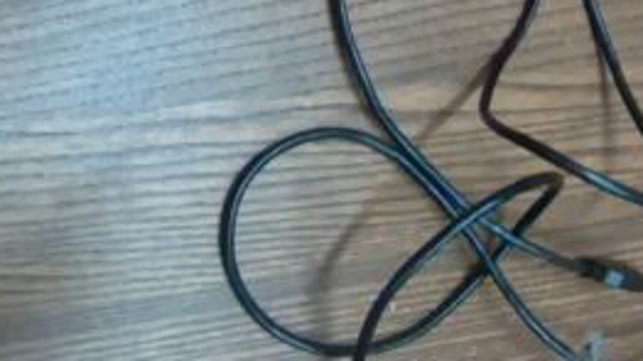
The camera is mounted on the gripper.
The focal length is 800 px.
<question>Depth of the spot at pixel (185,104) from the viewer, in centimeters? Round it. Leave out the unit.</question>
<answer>31</answer>
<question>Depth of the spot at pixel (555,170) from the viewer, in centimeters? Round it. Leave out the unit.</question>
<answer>39</answer>
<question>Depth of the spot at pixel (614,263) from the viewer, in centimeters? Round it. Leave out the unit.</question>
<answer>41</answer>
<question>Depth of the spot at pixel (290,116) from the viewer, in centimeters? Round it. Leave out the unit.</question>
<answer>33</answer>
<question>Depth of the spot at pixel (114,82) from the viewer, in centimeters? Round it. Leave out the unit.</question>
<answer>30</answer>
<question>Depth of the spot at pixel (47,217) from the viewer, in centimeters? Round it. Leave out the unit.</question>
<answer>29</answer>
